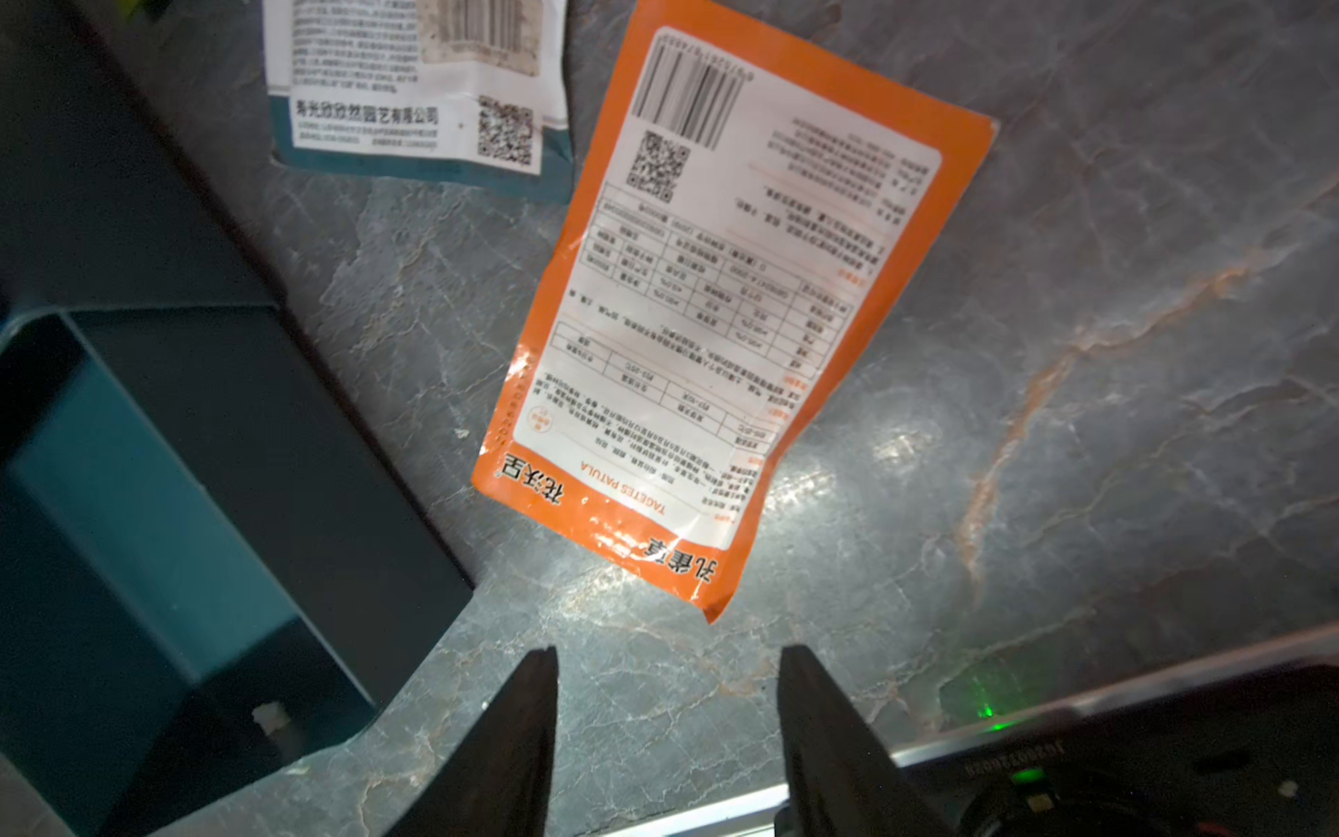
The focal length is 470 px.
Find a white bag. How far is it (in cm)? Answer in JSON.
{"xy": [420, 79], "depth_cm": 14.8}
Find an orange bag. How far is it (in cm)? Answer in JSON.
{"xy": [724, 304], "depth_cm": 15.9}
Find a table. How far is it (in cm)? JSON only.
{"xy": [1086, 363], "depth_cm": 14.4}
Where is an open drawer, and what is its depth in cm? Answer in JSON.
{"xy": [145, 508], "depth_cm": 23.1}
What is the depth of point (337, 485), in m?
0.176
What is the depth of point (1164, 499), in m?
0.149
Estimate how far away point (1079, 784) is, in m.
0.185
